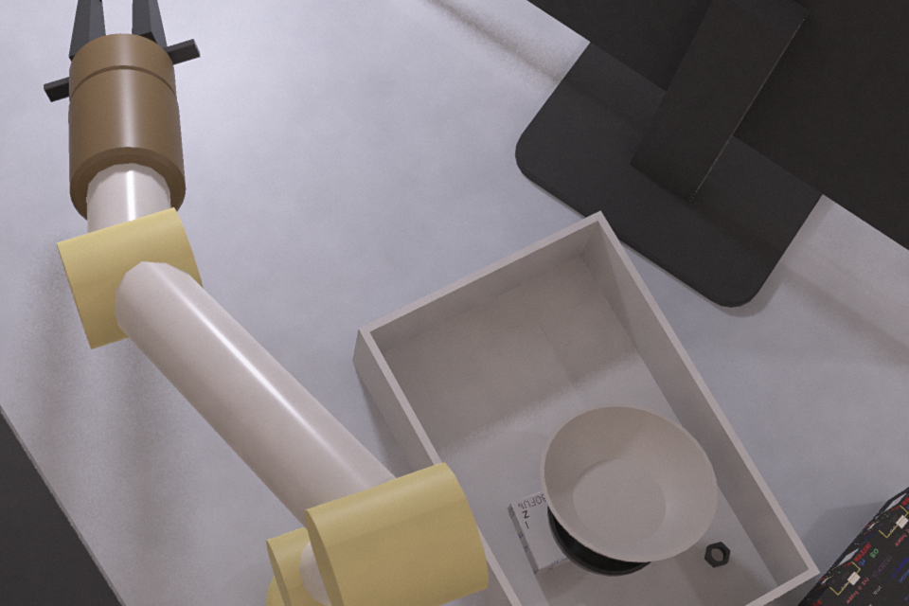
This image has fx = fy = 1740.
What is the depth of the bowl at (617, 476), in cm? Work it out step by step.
True size ≈ 12.3 cm
Endpoints: (546, 441), (709, 523)
Apparent size = √((709 - 546)² + (523 - 441)²) = 182 px
Distance from the camera = focal length × true size / apparent size = 1740 × 12.3 / 182 = 117.6 cm
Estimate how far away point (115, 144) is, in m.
0.99
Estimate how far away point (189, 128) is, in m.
1.33
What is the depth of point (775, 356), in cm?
132.3
